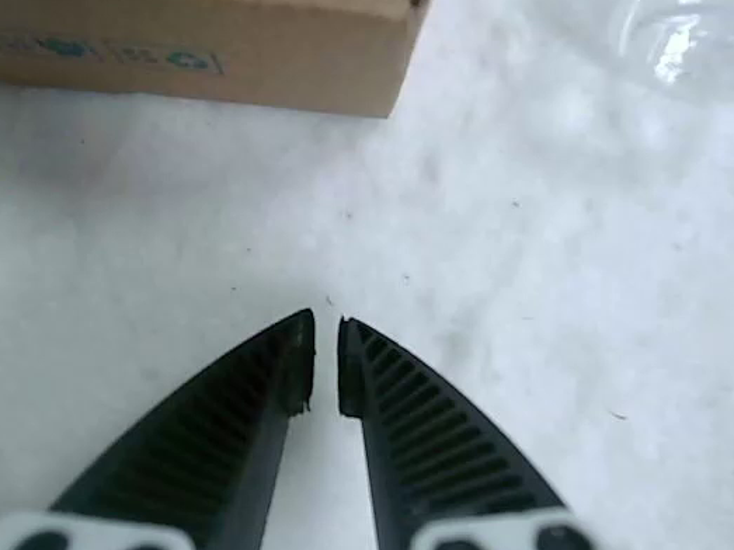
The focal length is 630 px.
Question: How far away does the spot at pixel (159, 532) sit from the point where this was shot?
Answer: 0.07 metres.

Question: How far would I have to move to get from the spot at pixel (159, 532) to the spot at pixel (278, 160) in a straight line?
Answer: 0.09 metres.

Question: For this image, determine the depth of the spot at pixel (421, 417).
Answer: 0.10 metres.

